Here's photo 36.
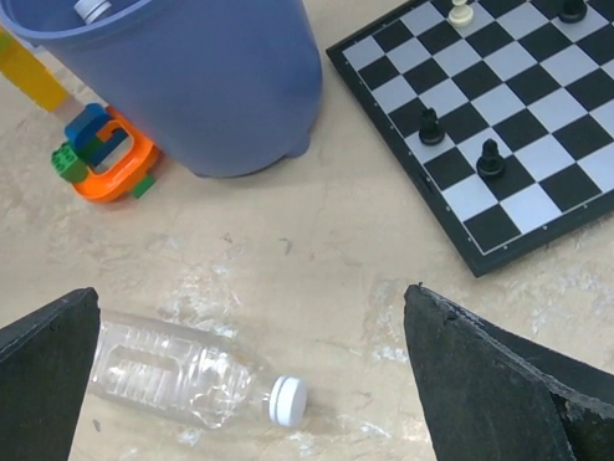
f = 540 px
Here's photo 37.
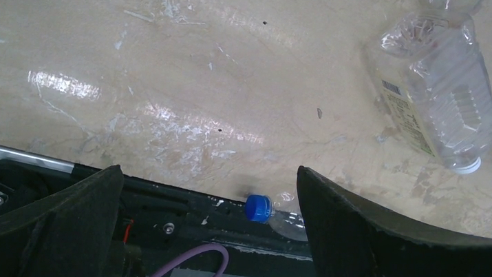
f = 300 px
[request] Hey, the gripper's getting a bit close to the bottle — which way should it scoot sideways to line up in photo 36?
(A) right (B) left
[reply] (B) left
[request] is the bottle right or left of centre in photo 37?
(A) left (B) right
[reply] (B) right
